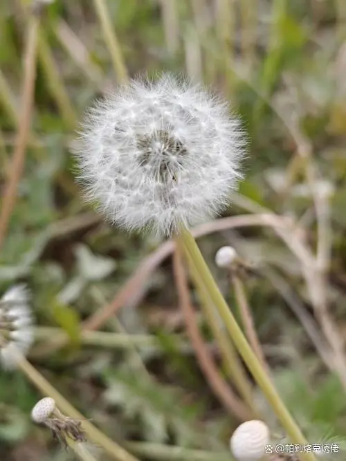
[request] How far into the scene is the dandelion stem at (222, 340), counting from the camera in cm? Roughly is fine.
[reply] Around 34 centimeters
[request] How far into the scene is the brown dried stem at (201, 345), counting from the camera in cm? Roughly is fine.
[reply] Around 36 centimeters
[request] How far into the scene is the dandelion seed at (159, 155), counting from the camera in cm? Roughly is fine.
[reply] Around 26 centimeters
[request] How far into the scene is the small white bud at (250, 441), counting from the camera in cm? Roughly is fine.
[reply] Around 27 centimeters
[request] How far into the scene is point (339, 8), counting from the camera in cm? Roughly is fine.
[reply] Around 46 centimeters
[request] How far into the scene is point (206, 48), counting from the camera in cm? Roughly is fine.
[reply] Around 44 centimeters
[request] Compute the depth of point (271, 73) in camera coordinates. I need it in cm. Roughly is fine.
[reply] Around 42 centimeters
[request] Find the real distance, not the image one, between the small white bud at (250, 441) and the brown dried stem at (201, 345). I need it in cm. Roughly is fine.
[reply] Around 9 centimeters
